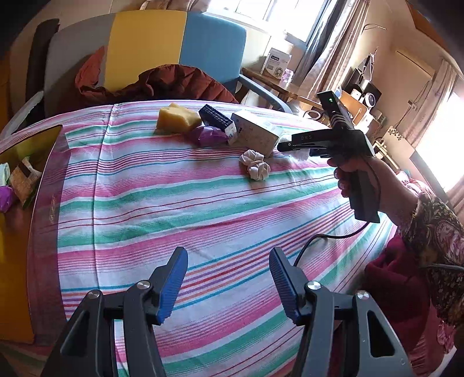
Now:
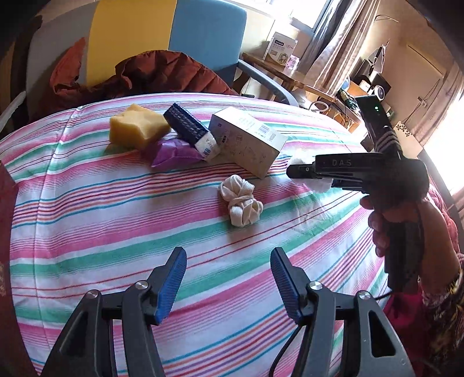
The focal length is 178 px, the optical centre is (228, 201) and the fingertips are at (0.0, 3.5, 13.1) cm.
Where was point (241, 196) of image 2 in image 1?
[256, 160]
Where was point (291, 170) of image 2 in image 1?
[280, 146]
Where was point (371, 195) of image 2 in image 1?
[333, 157]
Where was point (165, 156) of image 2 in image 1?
[206, 134]
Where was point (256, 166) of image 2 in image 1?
[263, 148]
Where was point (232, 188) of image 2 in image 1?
[249, 156]
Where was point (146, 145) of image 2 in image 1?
[188, 130]
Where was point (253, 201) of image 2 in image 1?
[264, 163]
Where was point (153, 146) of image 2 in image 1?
[192, 131]
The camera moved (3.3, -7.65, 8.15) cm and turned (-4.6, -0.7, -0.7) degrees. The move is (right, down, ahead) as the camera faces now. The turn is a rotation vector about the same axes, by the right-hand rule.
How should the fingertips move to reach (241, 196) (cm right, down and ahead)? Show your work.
Match in image 1: (256, 160)
Lens distortion: small
Without the rotation = (256, 160) rotated by (4.6, 0.7, 0.7) degrees = (259, 145)
Shift in y = 145 - 196 = -51 px
Pixels from centre = 145 - 201 = -56 px
Depth = (focal length × move down - pixels from centre × move ahead) / shift = (178 × (-7.65) - (-56) × 8.15) / (-51) = (-1361.7 - (-456.4)) / (-51) = -905.3 / (-51) = 17.8 cm
Right of the camera = (x - centre x) × depth / focal length = (241 - 228) × 17.8 / 178 = 1.3 cm
Down from the camera = (y - centre y) × depth / focal length = (196 - 201) × 17.8 / 178 = -0.5 cm
From the fingertips = (right, down, depth) - fingertips = (1.3, -0.5, 17.8) - (0.0, 3.5, 13.1) = (1.3, -4.0, 4.7) cm
Between the fingers? no
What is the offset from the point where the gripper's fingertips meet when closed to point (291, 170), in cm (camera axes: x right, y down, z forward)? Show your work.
Match in image 1: (280, 146)
Lens distortion: too large to triangulate
Depth by eye ≈ 22.2 cm
Right of the camera ≈ 8.4 cm
Down from the camera ≈ -4.2 cm
From the fingertips = (right, down, depth) - fingertips = (8.4, -4.2, 22.2) - (0.0, 3.5, 13.1) = (8.4, -7.7, 9.1) cm
Between the fingers? no
